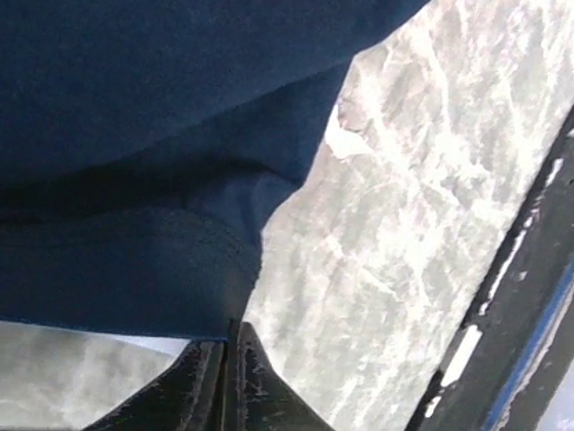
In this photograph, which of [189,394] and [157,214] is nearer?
[189,394]

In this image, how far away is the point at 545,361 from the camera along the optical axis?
325mm

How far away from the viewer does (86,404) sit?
0.156m

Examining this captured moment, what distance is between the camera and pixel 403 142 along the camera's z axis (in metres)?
0.203

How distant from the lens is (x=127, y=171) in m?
0.139

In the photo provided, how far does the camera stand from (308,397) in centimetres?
21.6

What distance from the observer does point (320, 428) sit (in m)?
0.080

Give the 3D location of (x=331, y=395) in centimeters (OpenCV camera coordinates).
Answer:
(1.7, 6.9, 22.4)

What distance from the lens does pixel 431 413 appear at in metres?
0.276

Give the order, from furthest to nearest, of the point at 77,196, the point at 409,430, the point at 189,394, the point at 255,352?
the point at 409,430, the point at 77,196, the point at 255,352, the point at 189,394

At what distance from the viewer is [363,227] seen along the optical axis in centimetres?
20.4

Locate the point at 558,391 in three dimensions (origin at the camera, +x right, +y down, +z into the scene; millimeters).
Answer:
(160, 104, 352)

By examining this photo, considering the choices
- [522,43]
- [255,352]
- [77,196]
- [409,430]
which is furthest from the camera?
[409,430]

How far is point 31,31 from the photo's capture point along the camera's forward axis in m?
0.113

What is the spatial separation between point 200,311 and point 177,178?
0.109 ft

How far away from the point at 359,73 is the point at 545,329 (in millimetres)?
200

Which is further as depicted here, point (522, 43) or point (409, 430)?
point (409, 430)

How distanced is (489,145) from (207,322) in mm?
142

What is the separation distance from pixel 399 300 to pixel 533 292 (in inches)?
3.93

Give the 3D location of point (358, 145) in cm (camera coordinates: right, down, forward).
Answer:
(2.2, -2.1, 19.0)

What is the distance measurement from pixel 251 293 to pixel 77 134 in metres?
0.078

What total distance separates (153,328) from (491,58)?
0.153 meters

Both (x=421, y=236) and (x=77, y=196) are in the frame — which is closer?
(x=77, y=196)
